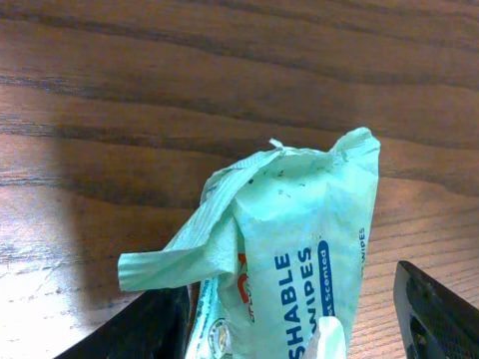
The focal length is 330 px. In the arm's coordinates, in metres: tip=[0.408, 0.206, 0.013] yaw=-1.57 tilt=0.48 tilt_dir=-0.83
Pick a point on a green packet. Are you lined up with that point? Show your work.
Green packet: at (268, 243)
Going straight down, the gripper lands at: (281, 296)
Gap right in the image ≈ -0.006 m
Gap up in the image ≈ 0.018 m
Image right, in the arm's axes = (cos(yaw), sin(yaw)) = (cos(-1.57), sin(-1.57)) = (0.001, -1.000)
Image up, in the arm's axes = (-sin(yaw), cos(yaw)) = (1.000, 0.001)
Move = gap right · image right + gap up · image up = -0.006 · (0.001, -1.000) + 0.018 · (1.000, 0.001) = (0.018, 0.006) m
New position = tip + move = (0.408, 0.206) + (0.018, 0.006) = (0.426, 0.212) m
Length of the move = √(0.018² + 0.006²) = 0.019 m
Lined up (within 0.02 m)? 0.019 < 0.02, so yes
